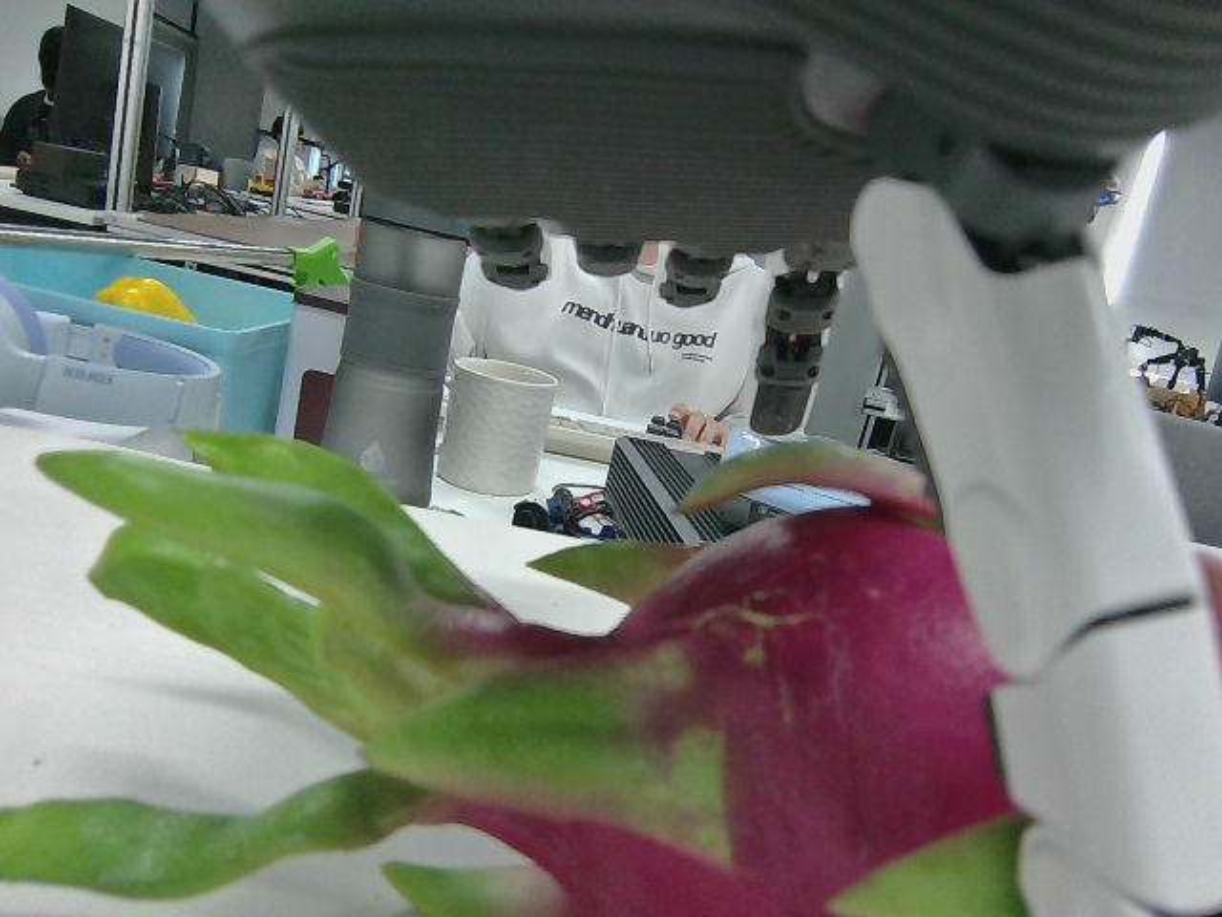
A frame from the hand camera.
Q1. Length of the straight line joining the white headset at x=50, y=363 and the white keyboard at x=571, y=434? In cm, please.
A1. About 51 cm apart.

